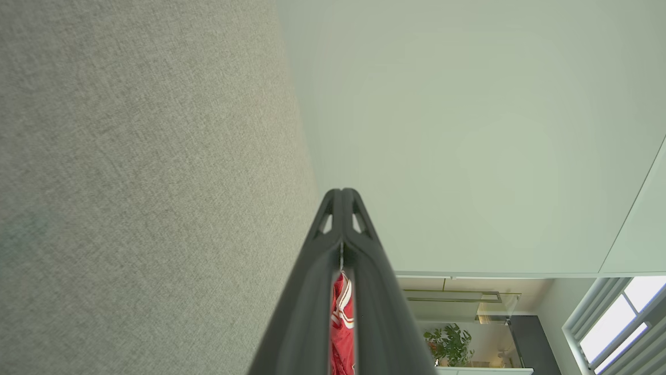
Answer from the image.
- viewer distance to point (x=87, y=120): 4.6 inches.
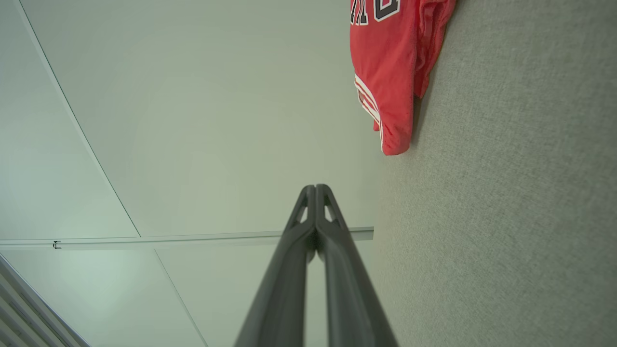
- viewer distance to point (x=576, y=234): 3.9 inches.
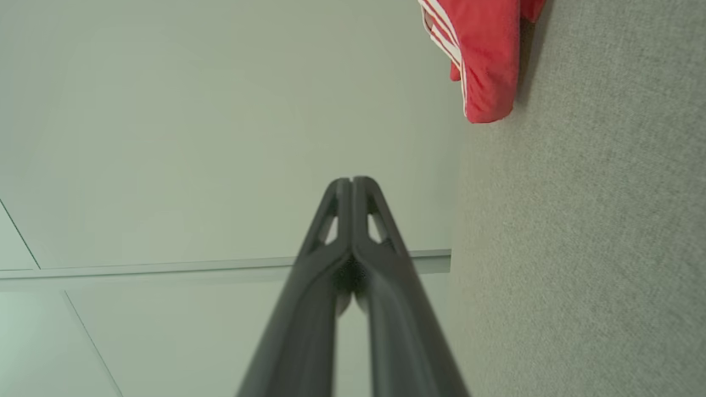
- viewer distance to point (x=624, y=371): 7.1 inches.
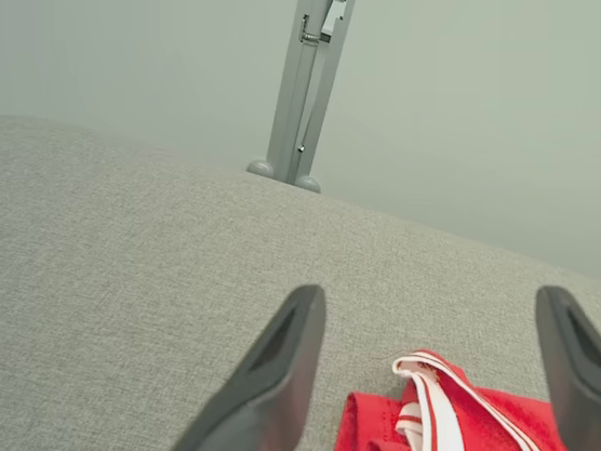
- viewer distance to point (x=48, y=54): 29.6 inches.
